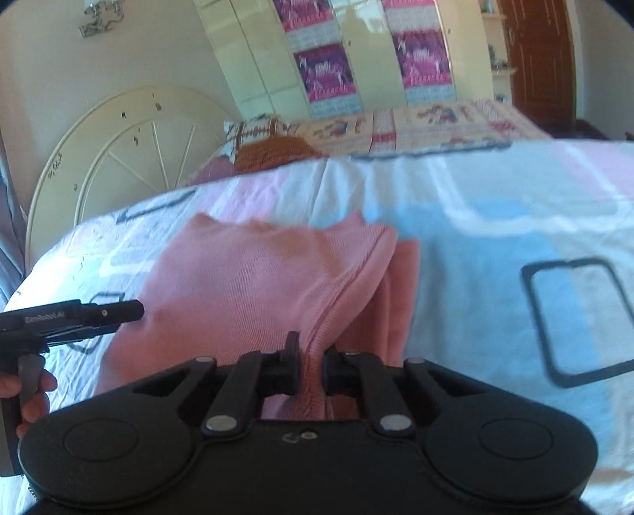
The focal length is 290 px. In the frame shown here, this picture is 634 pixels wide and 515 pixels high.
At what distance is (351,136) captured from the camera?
1.34 metres

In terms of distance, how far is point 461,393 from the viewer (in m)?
0.07

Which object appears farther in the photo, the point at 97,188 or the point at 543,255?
the point at 97,188

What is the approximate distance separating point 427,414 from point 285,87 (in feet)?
7.96

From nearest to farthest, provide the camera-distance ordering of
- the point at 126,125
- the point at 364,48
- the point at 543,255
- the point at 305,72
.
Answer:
1. the point at 543,255
2. the point at 126,125
3. the point at 364,48
4. the point at 305,72

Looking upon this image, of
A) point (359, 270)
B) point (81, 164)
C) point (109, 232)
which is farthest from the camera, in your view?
point (81, 164)

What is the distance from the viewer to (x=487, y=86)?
1.64m

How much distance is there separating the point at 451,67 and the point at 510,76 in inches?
30.83

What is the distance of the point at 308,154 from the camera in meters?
1.26

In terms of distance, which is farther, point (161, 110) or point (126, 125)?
point (161, 110)

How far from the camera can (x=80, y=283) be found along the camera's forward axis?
1.440 ft

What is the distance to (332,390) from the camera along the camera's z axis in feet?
0.31

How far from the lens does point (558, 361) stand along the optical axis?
0.14 m

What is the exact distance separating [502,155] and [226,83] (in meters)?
2.35

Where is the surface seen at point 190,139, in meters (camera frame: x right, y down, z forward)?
(-0.744, -0.818, 1.592)

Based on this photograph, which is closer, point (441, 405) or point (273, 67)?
point (441, 405)

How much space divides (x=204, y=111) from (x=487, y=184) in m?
1.96

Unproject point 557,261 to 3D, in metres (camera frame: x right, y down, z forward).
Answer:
(0.211, -0.009, 0.190)

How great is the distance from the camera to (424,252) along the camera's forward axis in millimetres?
249

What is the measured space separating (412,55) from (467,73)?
445 millimetres

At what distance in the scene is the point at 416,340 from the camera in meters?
0.20

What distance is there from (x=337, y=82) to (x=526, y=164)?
2054mm

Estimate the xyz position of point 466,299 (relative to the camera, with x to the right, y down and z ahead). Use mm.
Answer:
(117, 21, 202)
